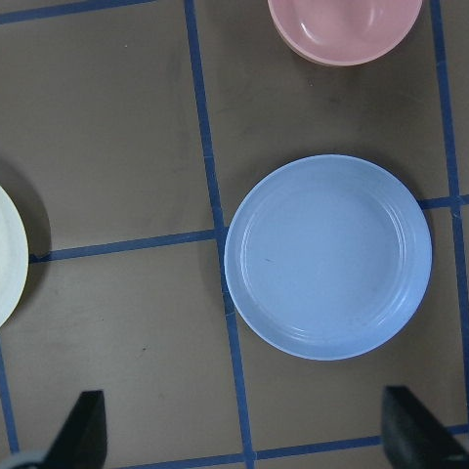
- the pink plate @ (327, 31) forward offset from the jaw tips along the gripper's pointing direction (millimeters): 305
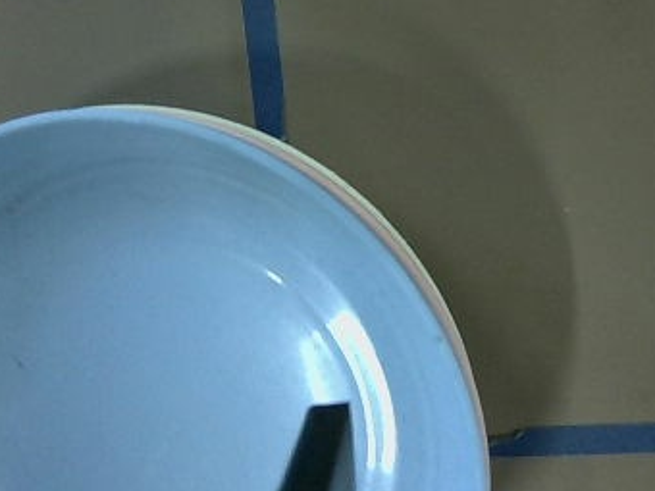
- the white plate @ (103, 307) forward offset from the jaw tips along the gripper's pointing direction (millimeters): 122
